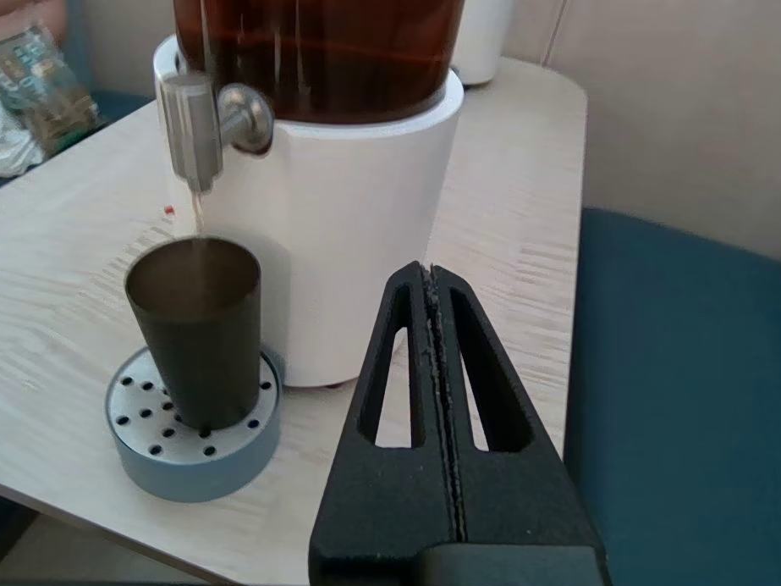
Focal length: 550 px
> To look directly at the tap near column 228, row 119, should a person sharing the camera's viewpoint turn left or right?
Left
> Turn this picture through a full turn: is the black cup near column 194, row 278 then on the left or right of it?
Left
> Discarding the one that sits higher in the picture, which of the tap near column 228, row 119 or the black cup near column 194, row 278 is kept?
The black cup
